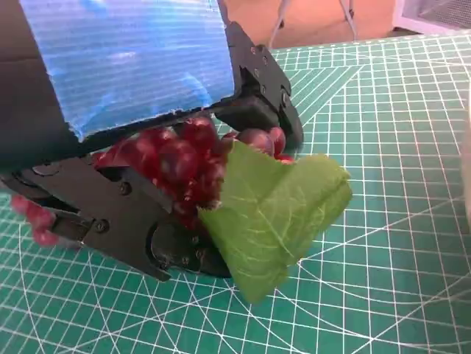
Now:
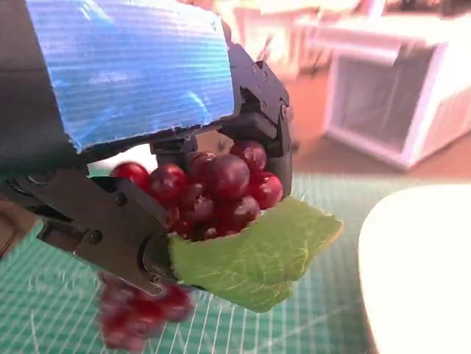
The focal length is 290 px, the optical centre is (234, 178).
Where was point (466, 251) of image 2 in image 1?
out of view
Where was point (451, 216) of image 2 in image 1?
out of view
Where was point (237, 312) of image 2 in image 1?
hidden
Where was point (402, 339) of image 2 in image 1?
out of view
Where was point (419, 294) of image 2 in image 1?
out of view
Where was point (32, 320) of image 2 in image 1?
[16, 232]
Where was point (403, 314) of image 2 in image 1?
out of view
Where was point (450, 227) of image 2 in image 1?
out of view
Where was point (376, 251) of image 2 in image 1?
out of view
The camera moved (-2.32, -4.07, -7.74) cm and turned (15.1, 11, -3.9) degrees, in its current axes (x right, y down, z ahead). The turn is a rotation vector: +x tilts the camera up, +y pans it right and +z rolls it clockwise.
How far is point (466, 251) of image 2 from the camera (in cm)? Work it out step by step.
In image 1: out of view, so can't triangulate
Depth ~ 25.0 cm
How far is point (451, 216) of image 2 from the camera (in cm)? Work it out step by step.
In image 1: out of view, so can't triangulate
Depth ~ 26.3 cm
